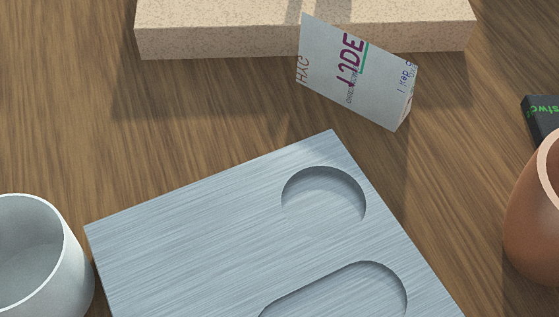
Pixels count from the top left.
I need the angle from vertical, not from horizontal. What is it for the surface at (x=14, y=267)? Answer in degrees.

90

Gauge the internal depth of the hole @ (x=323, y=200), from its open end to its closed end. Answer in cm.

0.5

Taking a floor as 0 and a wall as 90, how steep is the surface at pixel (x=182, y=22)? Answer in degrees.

0

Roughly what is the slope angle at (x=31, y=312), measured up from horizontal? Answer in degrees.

90

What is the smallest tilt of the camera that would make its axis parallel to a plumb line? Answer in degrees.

35

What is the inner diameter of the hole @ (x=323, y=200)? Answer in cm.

4.0

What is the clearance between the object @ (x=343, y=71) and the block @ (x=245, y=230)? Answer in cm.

3.6

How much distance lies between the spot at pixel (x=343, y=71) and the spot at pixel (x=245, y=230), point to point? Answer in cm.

11.0

